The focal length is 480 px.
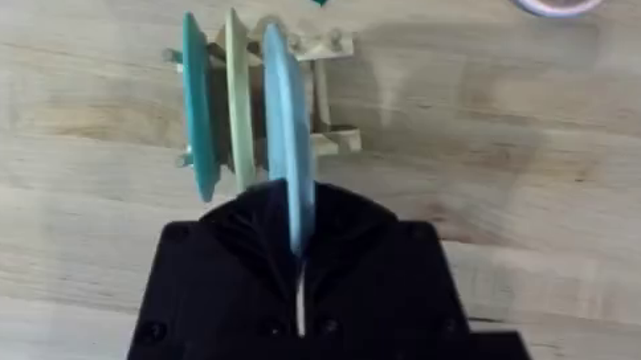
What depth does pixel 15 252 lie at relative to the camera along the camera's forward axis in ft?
1.234

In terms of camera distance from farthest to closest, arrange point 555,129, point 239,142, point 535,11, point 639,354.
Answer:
point 639,354 > point 555,129 > point 535,11 > point 239,142

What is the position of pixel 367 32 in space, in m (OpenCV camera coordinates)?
(0.033, -0.106, 0.346)

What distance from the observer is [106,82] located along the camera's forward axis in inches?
13.95

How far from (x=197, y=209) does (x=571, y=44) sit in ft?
0.966

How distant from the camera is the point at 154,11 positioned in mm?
346

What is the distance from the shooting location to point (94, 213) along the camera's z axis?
0.370 m

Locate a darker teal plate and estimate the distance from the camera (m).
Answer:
[196, 105], 0.240 m

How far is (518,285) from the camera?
0.371m

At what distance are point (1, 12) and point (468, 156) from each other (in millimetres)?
364

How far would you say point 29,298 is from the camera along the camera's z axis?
1.253ft

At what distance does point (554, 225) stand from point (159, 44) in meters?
0.318

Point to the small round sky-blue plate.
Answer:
(282, 125)

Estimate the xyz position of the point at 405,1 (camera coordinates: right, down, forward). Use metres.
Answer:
(0.060, -0.127, 0.342)

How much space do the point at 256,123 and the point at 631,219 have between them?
27.8cm

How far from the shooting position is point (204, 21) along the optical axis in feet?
1.136

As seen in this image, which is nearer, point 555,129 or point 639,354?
point 555,129

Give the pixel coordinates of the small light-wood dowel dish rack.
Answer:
(309,98)

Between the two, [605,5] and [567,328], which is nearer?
[605,5]

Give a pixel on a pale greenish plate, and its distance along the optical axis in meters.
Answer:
[239, 98], 0.237 meters

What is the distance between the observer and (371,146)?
357 millimetres
